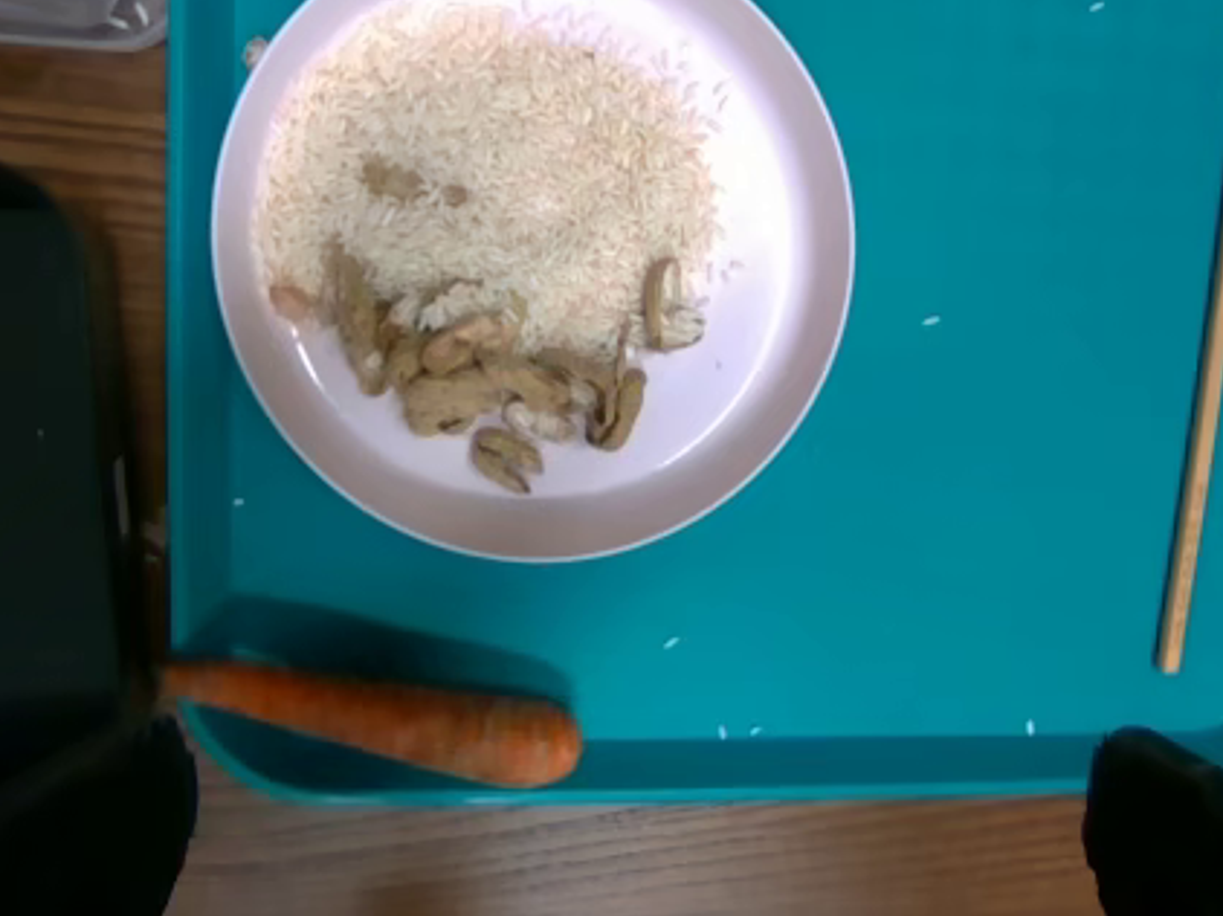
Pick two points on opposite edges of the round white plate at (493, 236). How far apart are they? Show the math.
Actual span: about 18.6 cm
Edge pixels: (213, 236), (853, 236)
Apparent span = 853 - 213 = 640 px
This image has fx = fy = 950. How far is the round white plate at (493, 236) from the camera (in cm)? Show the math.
Depth = focal length * actual span / apparent span = 950 * 18.6 / 640 = 27.6 cm
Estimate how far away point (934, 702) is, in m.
0.34
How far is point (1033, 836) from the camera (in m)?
0.36
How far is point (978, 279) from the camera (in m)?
0.31
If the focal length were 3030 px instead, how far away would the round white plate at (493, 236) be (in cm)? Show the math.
Depth = focal length * actual span / apparent span = 3030 * 18.6 / 640 = 88.1 cm
